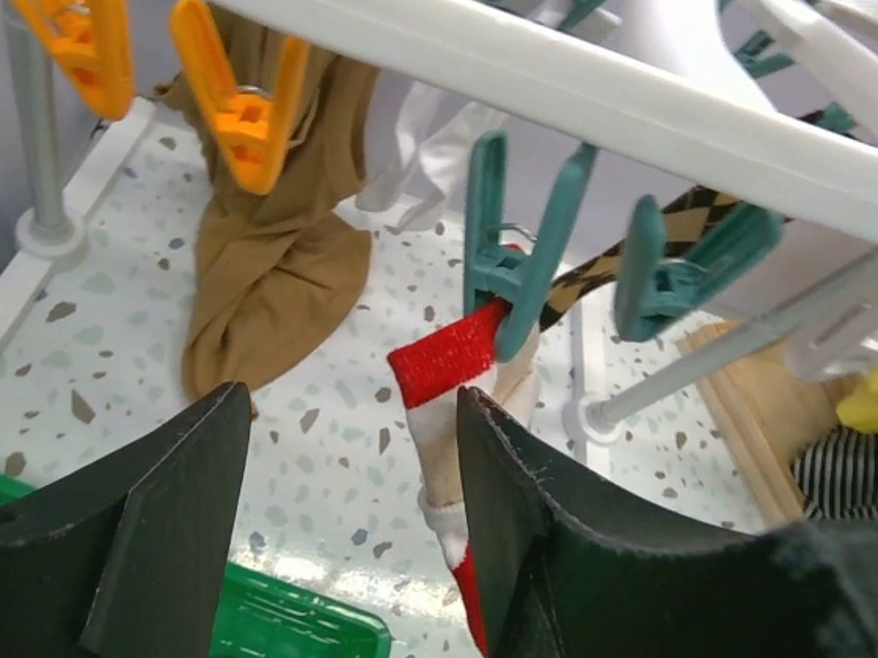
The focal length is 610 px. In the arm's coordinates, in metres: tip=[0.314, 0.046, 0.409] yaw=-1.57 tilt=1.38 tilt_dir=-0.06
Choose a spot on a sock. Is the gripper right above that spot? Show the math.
Sock: at (454, 358)
Going straight down, the gripper lands at: (207, 572)
Error right in the picture ≈ 0.021 m
Error up in the picture ≈ 0.007 m
Picture right, in the arm's axes = (cos(yaw), sin(yaw)) = (cos(-1.57), sin(-1.57)) = (0.001, -1.000)
Picture up, in the arm's axes = (-sin(yaw), cos(yaw)) = (1.000, 0.001)
Move = error right × picture right + error up × picture up = 0.021 × (0.001, -1.000) + 0.007 × (1.000, 0.001) = (0.007, -0.021) m
Goal = tip + move = (0.314, 0.046) + (0.007, -0.021) = (0.321, 0.025) m
Length of the move = √(0.007² + (-0.021)²) = 0.022 m
Lined up (within 0.02 m)? 0.022 ≥ 0.02, so no
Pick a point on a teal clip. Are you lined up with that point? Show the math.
Teal clip: at (509, 274)
Going straight down, the gripper lands at: (207, 572)
Error right in the picture ≈ 0.030 m
Error up in the picture ≈ 0.024 m
Picture right, in the arm's axes = (cos(yaw), sin(yaw)) = (cos(-1.57), sin(-1.57)) = (0.001, -1.000)
Picture up, in the arm's axes = (-sin(yaw), cos(yaw)) = (1.000, 0.001)
Move = error right × picture right + error up × picture up = 0.030 × (0.001, -1.000) + 0.024 × (1.000, 0.001) = (0.024, -0.030) m
Goal = tip + move = (0.314, 0.046) + (0.024, -0.030) = (0.338, 0.016) m
Length of the move = √(0.024² + (-0.030)²) = 0.038 m
Lined up (within 0.02 m)? 0.038 ≥ 0.02, so no
